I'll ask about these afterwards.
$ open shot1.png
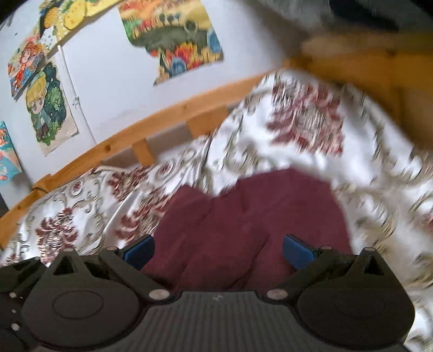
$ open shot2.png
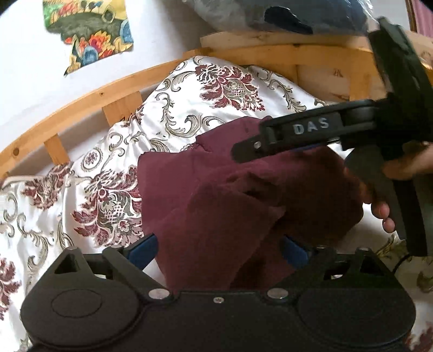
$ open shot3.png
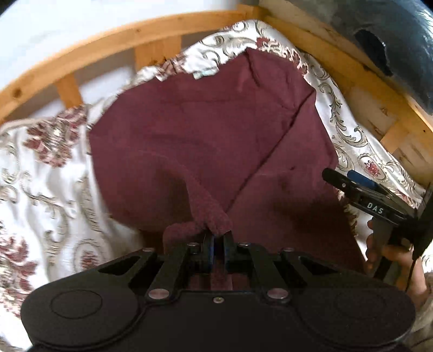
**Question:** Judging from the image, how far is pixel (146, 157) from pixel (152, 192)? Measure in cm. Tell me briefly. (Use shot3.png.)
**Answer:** approx 5.3 centimetres

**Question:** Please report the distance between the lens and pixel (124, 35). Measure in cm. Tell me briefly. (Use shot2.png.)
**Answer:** 44.9 centimetres from the camera.

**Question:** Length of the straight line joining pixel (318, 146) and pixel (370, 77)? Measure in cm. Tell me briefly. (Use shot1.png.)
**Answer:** ~16.8 centimetres

